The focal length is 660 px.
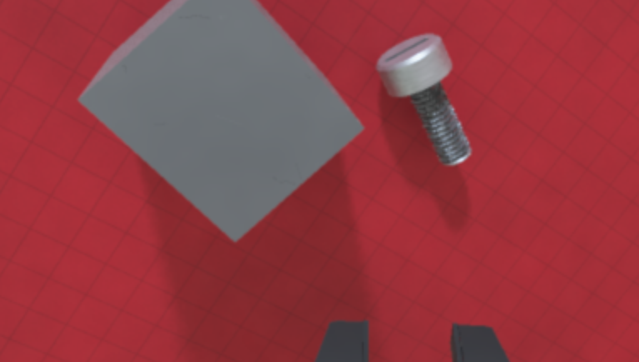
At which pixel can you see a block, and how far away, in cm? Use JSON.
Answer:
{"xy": [221, 102], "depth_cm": 15.8}

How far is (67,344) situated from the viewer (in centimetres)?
24.1

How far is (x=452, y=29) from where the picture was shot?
0.722 feet

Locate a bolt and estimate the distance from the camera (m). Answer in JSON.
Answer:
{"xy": [419, 79], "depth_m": 0.201}

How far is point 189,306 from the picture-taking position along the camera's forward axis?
243mm

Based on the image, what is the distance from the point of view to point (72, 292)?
0.234 m
